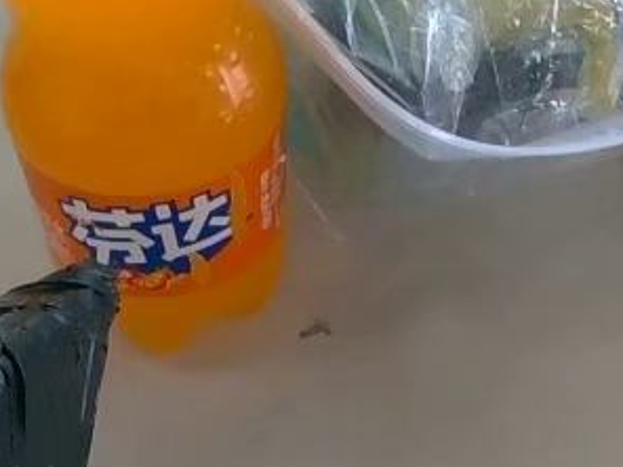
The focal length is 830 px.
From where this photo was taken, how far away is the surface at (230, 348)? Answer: roughly 0.205m
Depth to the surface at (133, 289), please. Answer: roughly 0.197m
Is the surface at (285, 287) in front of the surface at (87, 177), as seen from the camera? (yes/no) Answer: no
